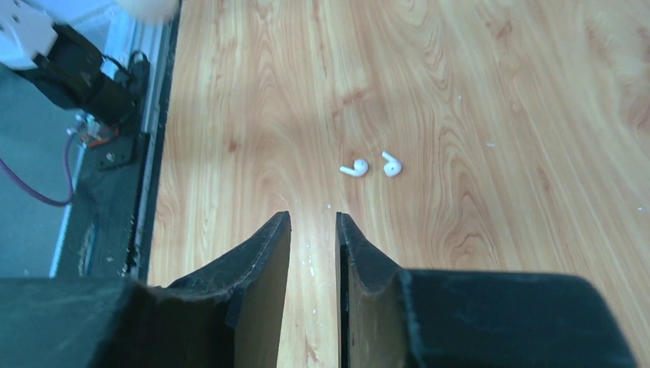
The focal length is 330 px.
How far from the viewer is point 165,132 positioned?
1.591ft

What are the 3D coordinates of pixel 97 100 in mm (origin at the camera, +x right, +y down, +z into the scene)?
(-316, -115, 459)

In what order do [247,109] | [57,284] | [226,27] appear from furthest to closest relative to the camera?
[226,27] > [247,109] > [57,284]

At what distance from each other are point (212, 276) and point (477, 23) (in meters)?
0.43

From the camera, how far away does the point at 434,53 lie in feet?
1.27

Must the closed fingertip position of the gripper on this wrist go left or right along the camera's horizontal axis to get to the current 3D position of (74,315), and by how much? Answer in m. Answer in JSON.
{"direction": "left", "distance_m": 0.018}

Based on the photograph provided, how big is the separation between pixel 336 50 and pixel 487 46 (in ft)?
0.60

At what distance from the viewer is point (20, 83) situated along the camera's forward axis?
0.68m

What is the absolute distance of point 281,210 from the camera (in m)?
0.37

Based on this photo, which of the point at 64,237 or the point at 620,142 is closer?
the point at 620,142

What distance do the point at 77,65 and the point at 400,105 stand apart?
0.41 meters

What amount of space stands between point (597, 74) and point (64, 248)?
0.67 meters

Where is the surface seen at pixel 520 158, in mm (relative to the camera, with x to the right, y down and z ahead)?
(191, -23, 314)

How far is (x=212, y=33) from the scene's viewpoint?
0.54m

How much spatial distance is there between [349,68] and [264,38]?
15.7 cm

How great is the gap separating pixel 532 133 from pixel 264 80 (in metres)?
0.33

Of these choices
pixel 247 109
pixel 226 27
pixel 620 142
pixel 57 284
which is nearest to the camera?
pixel 57 284

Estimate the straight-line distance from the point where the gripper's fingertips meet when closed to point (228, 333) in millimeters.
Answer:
89

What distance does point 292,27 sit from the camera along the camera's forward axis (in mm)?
482

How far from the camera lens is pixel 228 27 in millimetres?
531

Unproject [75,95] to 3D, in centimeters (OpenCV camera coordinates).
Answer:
(-32.1, -11.3, 42.4)

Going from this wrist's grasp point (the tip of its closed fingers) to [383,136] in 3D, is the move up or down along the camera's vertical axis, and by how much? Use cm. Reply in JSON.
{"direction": "up", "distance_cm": 7.0}

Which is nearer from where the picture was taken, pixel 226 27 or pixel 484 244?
pixel 484 244

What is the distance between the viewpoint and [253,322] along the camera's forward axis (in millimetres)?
79

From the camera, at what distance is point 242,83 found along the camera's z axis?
0.47m

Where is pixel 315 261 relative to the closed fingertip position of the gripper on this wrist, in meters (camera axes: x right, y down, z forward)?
(-0.001, 0.064, 0.190)

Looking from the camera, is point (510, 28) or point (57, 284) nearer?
point (57, 284)
